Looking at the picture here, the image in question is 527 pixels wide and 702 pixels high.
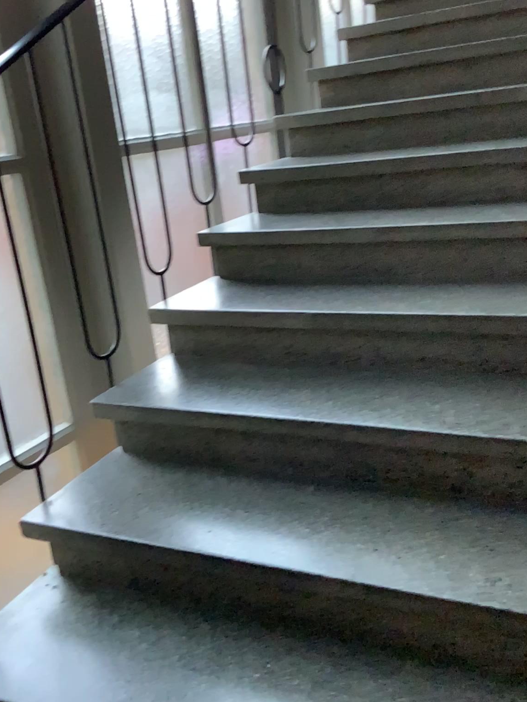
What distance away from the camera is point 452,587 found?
1274mm

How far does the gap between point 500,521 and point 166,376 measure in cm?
94

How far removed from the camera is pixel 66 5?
6.78 ft

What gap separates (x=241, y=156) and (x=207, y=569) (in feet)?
6.35

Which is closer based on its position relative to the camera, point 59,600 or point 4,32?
point 59,600

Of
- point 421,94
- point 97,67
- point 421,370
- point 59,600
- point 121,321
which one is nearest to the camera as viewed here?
point 59,600

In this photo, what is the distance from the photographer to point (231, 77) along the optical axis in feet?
8.20

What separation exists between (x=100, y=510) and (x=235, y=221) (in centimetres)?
120

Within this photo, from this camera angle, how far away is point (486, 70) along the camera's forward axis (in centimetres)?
261

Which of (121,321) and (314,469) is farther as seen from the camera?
(121,321)

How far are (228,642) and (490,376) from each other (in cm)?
83

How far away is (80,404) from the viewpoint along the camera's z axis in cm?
241

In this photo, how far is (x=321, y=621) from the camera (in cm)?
143

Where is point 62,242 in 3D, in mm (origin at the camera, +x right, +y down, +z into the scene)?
(-647, -350, 2334)

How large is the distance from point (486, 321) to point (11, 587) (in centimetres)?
150

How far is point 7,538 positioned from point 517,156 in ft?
6.21

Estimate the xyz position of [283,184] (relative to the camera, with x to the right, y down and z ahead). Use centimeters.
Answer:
(7, -56, 244)

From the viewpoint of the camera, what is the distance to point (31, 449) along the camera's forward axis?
88.0 inches

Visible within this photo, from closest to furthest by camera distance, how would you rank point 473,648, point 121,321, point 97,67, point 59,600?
point 473,648 < point 59,600 < point 97,67 < point 121,321

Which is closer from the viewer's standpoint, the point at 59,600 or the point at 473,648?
the point at 473,648

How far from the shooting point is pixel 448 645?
1.32m

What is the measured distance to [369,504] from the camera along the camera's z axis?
61.2 inches

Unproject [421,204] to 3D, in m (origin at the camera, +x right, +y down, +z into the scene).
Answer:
(0.47, -0.43, 2.14)
